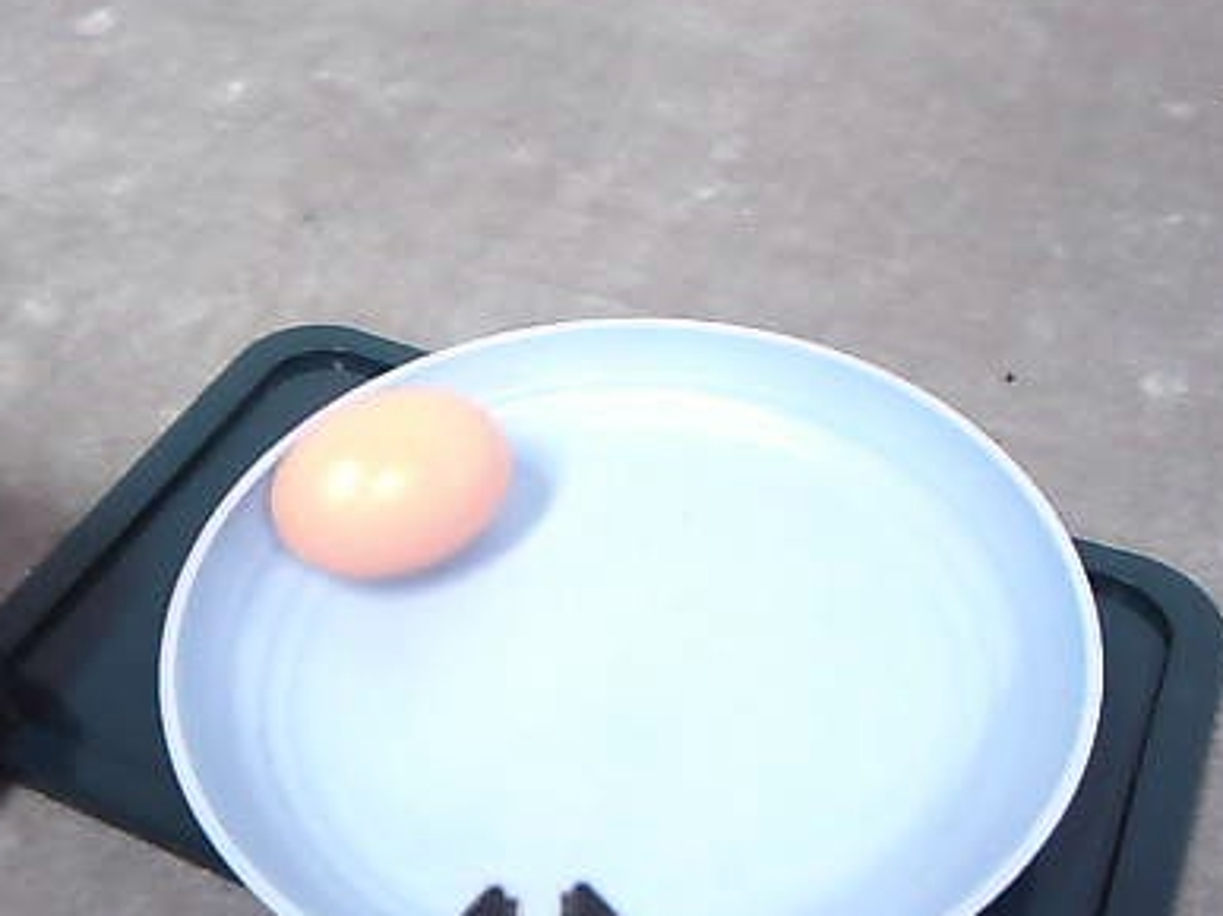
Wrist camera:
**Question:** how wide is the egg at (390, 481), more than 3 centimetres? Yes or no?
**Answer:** Yes

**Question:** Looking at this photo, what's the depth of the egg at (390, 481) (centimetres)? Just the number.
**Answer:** 31.7

